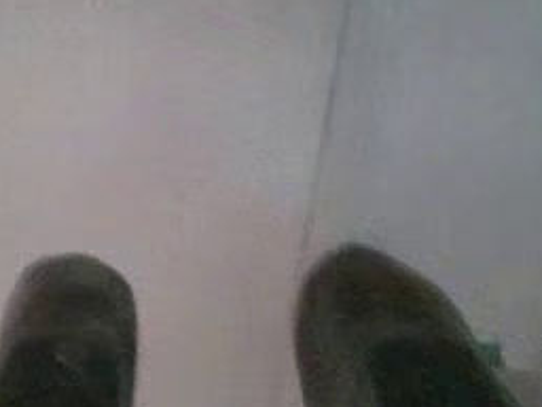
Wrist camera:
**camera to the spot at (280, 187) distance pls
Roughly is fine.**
That's 0.62 metres.

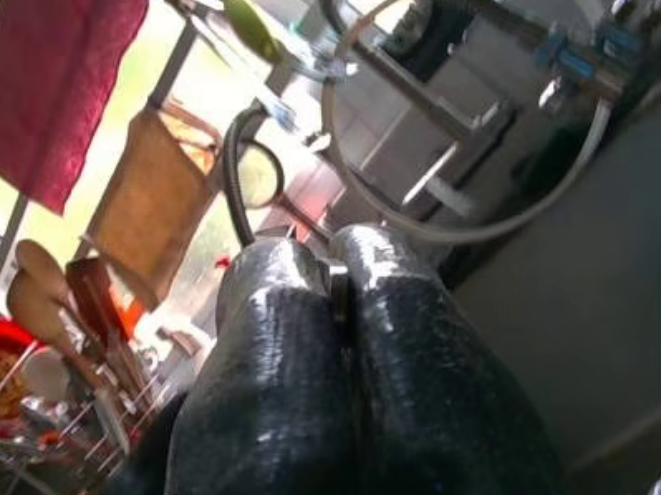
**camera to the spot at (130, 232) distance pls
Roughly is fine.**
That's 0.76 metres.

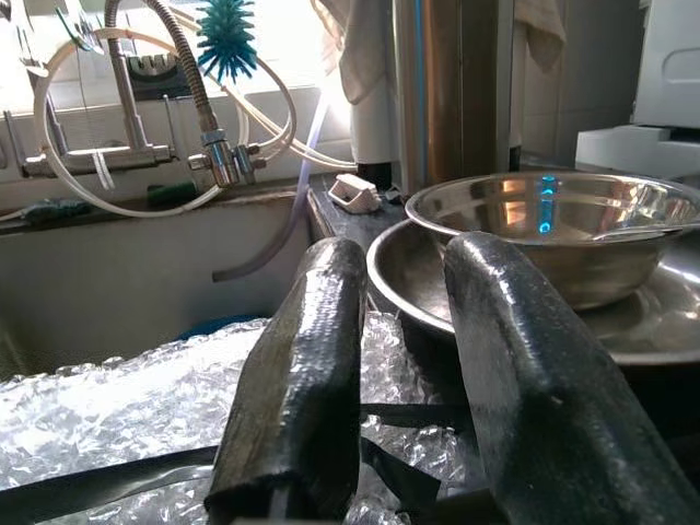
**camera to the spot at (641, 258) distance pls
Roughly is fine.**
That's 0.18 metres.

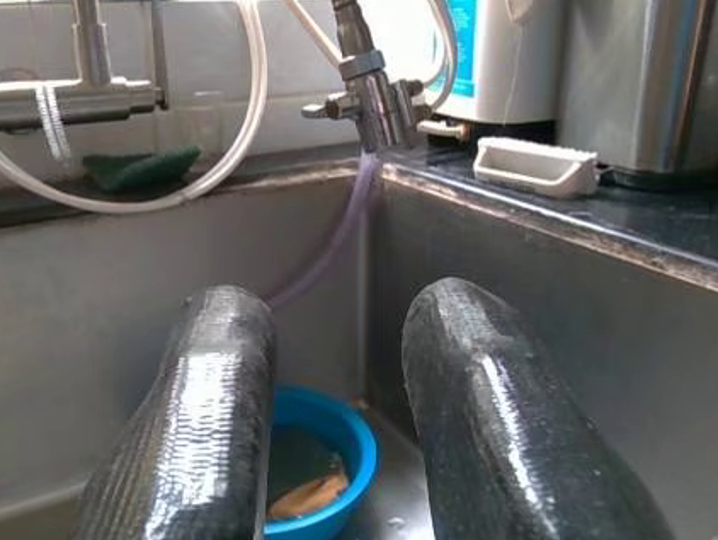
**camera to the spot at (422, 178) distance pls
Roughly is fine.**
That's 0.48 metres.

